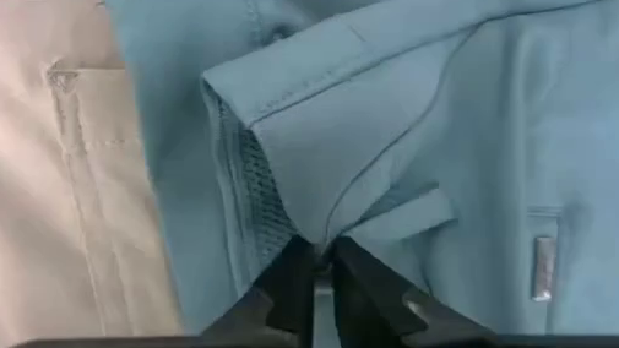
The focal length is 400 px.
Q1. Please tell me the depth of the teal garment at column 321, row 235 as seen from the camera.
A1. The depth of the teal garment at column 321, row 235 is 10.8 centimeters.

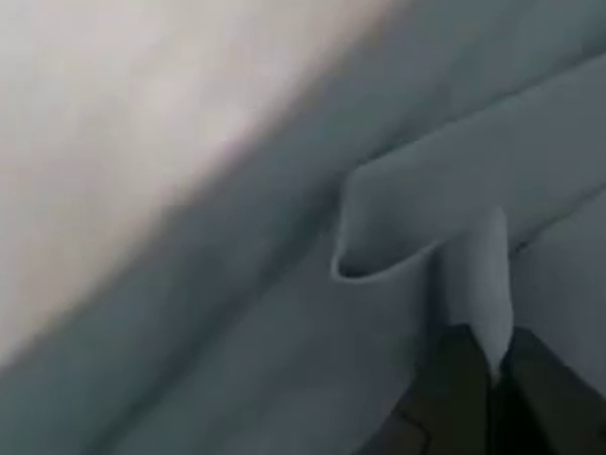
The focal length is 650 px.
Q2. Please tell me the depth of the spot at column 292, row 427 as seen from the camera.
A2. The depth of the spot at column 292, row 427 is 14.9 centimeters.

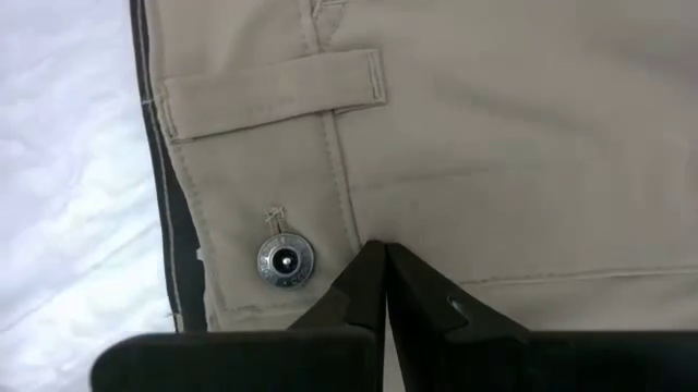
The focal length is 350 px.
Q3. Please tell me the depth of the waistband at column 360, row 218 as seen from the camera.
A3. The depth of the waistband at column 360, row 218 is 11.7 centimeters.

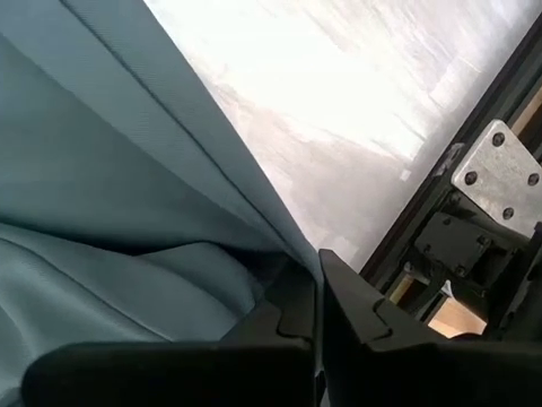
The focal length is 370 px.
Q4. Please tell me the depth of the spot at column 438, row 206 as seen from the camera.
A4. The depth of the spot at column 438, row 206 is 23.9 centimeters.

